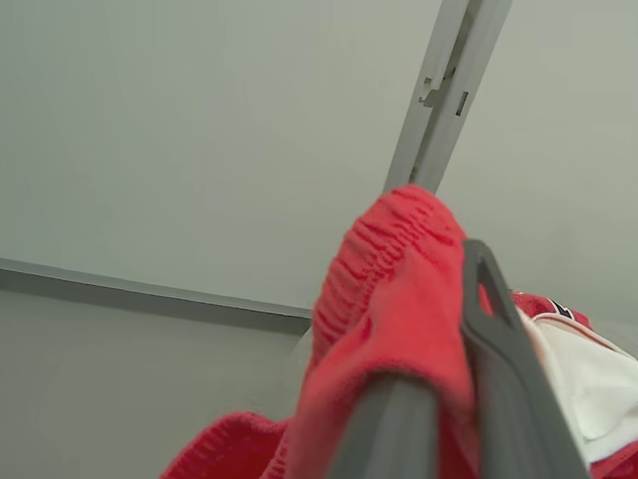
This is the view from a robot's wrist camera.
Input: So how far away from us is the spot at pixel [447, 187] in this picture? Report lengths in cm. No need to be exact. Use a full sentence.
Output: Measured from the camera, the spot at pixel [447, 187] is 72 centimeters away.
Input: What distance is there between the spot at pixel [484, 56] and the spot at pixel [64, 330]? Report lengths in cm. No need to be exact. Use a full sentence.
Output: The distance separating the spot at pixel [484, 56] and the spot at pixel [64, 330] is roughly 72 centimeters.
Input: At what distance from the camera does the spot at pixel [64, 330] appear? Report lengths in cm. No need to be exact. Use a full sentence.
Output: By my estimate, the spot at pixel [64, 330] is 82 centimeters from the camera.
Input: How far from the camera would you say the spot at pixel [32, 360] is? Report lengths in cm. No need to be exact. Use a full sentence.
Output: Relative to the camera, the spot at pixel [32, 360] sits at a depth of 76 centimeters.
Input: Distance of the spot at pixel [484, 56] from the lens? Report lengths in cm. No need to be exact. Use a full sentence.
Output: In camera coordinates, the spot at pixel [484, 56] has a depth of 61 centimeters.
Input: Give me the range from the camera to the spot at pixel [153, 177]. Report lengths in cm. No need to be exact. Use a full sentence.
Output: The range from the camera to the spot at pixel [153, 177] is 74 centimeters.
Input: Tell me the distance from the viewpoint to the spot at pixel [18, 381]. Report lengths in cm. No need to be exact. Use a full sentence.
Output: From the lens, the spot at pixel [18, 381] is about 73 centimeters away.
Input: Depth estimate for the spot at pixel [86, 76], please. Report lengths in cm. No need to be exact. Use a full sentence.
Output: From the lens, the spot at pixel [86, 76] is about 67 centimeters away.
